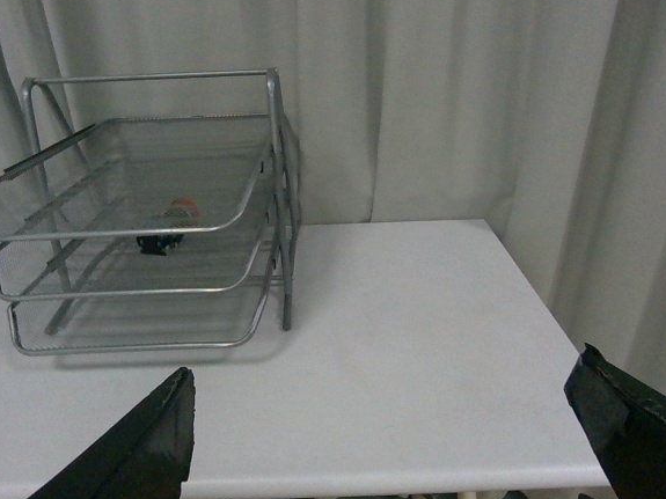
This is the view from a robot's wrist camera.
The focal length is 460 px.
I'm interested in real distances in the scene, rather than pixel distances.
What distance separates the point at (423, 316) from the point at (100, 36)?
I'd say 54.5 cm.

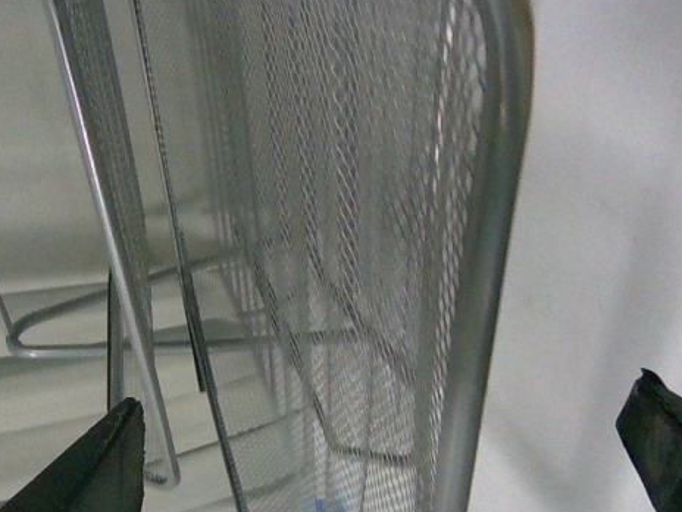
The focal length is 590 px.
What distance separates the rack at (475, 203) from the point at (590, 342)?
I'd say 15.6 cm.

